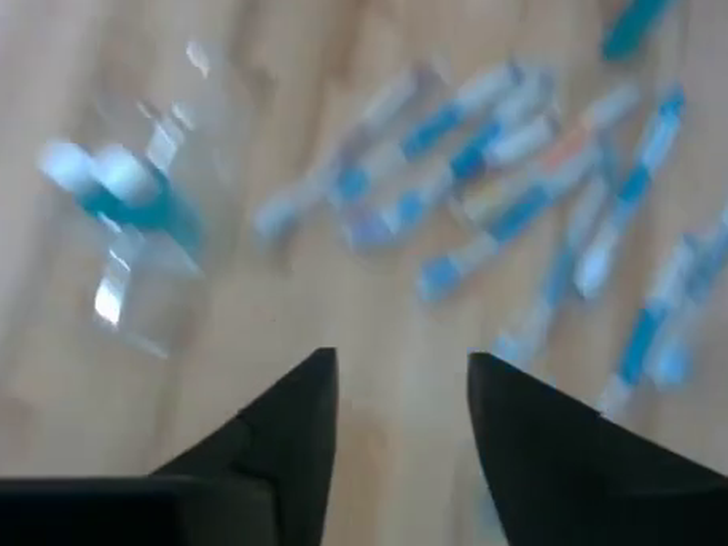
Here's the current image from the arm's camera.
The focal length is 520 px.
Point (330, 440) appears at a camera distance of 9 centimeters.
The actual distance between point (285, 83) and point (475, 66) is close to 14 centimeters.
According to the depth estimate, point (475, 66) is 39 centimeters from the camera.
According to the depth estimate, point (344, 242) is 34 centimeters from the camera.
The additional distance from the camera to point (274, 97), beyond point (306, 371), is 28 centimeters.
